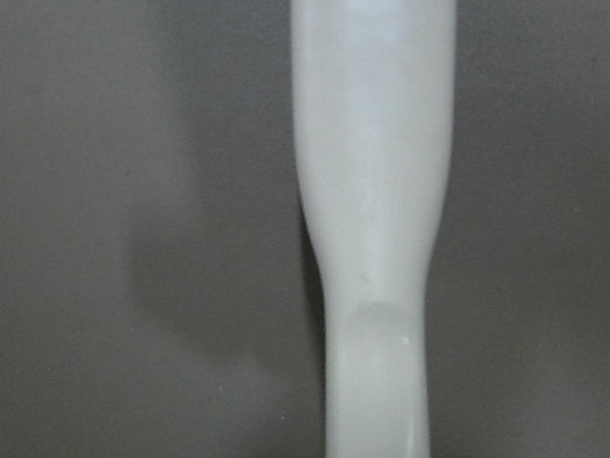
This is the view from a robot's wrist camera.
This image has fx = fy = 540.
how far is point x=397, y=413 from point x=256, y=24 in real life
Tell me briefly.
Answer:
135mm
how far between point x=266, y=349 and point x=336, y=72
Tell me briefly.
Answer:
Straight line: 114mm.
Out of point x=397, y=413 and point x=26, y=101, which one is the farther away? Tell me briefly.
Answer:
point x=26, y=101
